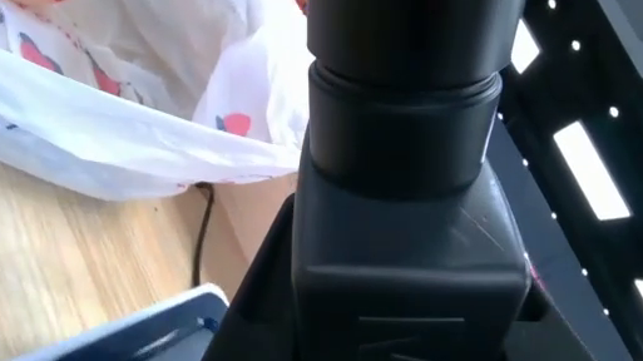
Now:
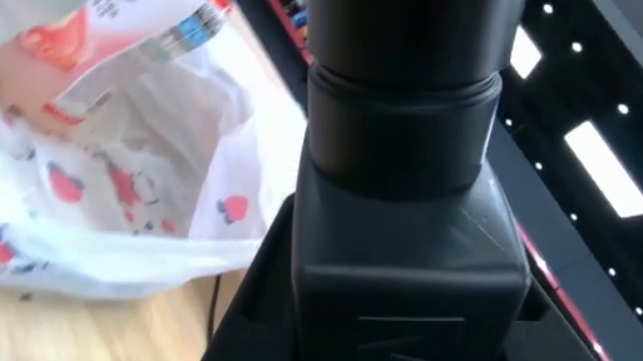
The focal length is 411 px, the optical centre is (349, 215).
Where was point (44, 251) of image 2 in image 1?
[8, 106]
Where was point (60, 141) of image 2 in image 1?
[36, 18]
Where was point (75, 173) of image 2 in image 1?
[53, 56]
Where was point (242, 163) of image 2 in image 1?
[247, 77]
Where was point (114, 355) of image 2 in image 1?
[87, 259]
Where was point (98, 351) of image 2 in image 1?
[68, 250]
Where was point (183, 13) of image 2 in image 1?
out of view
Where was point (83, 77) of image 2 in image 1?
out of view
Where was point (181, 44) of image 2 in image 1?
out of view
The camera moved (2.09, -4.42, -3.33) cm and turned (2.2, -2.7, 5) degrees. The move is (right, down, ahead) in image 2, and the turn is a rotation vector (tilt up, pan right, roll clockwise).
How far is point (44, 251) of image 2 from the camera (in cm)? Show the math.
Same point in image 1: (8, 106)
Lens distortion: small
Corrected for the turn = (8, 106) rotated by (-2.2, 2.7, -5) degrees = (35, 154)
Disparity in y = 154 - 251 = -97 px
Pixels from centre = 154 - 215 = -61 px
Depth = (focal length × move down - pixels from centre × move ahead) / disparity = (411 × (-4.42) - (-61) × (-3.33)) / (-97) = (-1816.62 - 203.13) / (-97) = -2019.75 / (-97) = 20.8 cm
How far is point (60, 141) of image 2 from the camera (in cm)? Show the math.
Same point in image 1: (36, 18)
Lens distortion: small
Corrected for the turn = (36, 18) rotated by (-2.2, 2.7, -5) degrees = (56, 69)
Disparity in y = 69 - 141 = -72 px
Pixels from centre = 69 - 215 = -146 px
Depth = (focal length × move down - pixels from centre × move ahead) / disparity = (411 × (-4.42) - (-146) × (-3.33)) / (-72) = (-1816.62 - 486.18) / (-72) = -2302.8 / (-72) = 32.0 cm
